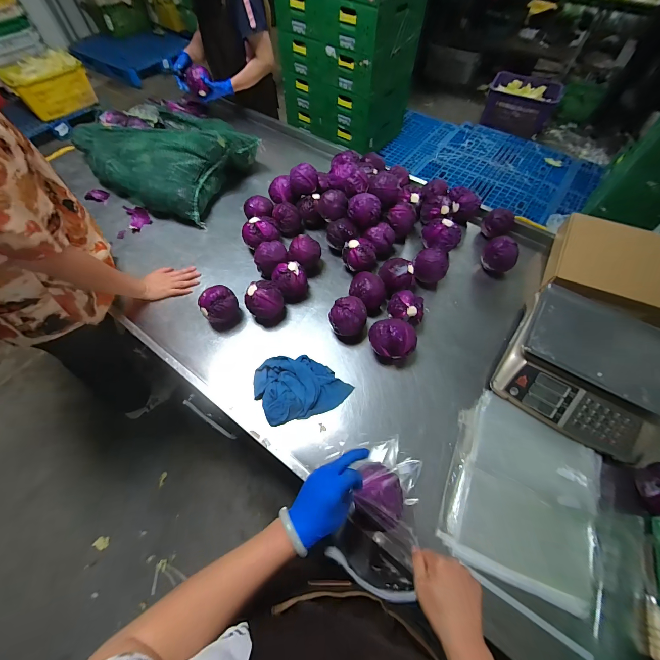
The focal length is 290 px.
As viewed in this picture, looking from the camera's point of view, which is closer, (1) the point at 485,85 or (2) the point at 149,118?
(2) the point at 149,118

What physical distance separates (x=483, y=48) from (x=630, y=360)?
2.055 meters

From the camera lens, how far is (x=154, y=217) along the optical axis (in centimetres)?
101.8

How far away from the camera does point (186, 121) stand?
1.252m

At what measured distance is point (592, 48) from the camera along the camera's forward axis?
1.293m

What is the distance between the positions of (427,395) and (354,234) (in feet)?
1.662

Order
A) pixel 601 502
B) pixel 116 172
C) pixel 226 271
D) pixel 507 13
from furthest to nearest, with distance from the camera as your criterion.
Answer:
pixel 507 13
pixel 116 172
pixel 226 271
pixel 601 502

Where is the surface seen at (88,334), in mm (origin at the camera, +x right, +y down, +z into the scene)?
(-910, 18, 1101)

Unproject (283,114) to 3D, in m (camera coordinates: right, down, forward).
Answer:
(-0.300, -1.397, 1.896)

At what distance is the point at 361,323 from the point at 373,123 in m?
1.456

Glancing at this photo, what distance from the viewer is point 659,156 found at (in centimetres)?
90.0

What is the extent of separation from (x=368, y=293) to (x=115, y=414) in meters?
1.272

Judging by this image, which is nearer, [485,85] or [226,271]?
[226,271]

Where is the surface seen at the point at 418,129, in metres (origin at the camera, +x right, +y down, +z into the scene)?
(0.512, -1.163, 1.698)

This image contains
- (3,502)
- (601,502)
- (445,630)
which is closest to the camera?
(445,630)

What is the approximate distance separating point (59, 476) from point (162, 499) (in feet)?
1.723

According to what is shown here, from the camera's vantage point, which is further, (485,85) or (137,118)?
(485,85)

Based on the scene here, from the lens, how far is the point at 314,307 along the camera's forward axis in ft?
2.807

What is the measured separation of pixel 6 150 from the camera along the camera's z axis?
1.660 feet

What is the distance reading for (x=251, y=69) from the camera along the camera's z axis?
3.793ft

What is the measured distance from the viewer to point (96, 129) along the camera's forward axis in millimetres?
1099

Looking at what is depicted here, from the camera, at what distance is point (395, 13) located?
1.284 m

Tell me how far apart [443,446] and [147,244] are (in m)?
1.054
